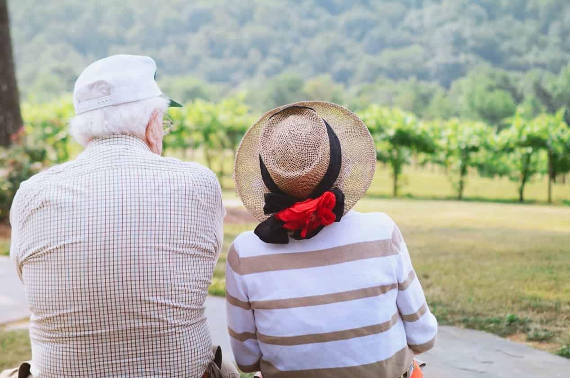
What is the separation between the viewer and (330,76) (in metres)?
19.4

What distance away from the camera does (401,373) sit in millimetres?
2263

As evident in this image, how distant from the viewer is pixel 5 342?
4.60 m

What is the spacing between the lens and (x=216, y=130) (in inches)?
526

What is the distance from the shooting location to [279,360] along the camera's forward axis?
2.26 meters

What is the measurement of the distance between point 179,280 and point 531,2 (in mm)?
4722

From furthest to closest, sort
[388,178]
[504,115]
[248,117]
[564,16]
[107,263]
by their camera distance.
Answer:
[248,117]
[388,178]
[504,115]
[564,16]
[107,263]

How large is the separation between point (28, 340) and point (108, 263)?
9.53ft

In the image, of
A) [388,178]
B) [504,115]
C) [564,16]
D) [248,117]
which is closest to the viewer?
[564,16]

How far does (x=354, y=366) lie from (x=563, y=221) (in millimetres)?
2979

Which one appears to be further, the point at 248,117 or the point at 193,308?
the point at 248,117

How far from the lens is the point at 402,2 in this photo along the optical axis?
1285 centimetres

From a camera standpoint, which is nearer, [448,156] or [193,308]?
[193,308]

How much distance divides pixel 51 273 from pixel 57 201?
21 cm

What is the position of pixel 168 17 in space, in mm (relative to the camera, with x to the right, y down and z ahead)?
(-7344, -10843, 45705)

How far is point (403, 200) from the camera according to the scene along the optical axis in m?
7.67

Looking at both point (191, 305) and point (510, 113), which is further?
point (510, 113)

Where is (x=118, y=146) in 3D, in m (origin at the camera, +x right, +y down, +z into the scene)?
(-0.52, -0.13, 2.25)

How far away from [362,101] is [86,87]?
35.9ft

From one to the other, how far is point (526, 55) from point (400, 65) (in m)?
6.29

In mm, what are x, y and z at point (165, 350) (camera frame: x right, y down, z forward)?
(-358, 483, 2176)

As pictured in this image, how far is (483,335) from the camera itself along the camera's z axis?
4.13m

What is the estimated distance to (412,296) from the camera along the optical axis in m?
2.25
